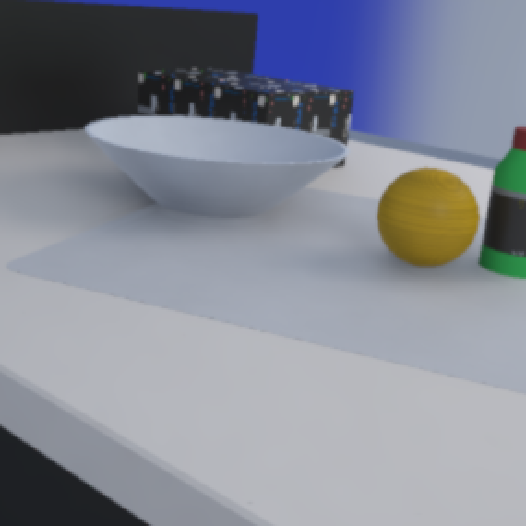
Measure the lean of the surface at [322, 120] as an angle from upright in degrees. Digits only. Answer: 0
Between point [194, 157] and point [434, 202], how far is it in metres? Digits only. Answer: 0.278
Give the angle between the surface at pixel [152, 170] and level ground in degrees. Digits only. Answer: 43
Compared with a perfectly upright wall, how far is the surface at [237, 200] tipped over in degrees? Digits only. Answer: 49
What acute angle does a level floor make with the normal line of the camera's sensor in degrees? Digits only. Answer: 17
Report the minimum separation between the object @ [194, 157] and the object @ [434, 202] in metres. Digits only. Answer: 0.057
